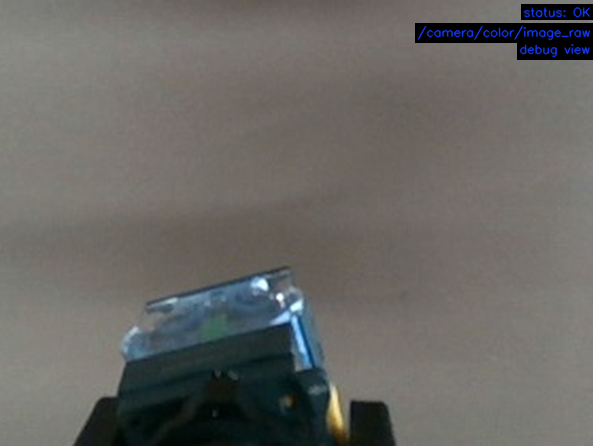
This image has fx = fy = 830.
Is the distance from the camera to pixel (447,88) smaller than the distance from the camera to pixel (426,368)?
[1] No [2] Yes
[2] Yes

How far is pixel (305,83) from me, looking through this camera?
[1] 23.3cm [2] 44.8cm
[1] 23.3cm

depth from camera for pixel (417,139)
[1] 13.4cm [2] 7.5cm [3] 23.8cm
[3] 23.8cm

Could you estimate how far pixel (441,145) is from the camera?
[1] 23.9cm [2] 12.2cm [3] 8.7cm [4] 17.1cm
[1] 23.9cm

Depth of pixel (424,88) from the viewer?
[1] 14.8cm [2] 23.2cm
[2] 23.2cm

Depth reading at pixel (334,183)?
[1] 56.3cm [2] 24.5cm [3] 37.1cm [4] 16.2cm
[2] 24.5cm

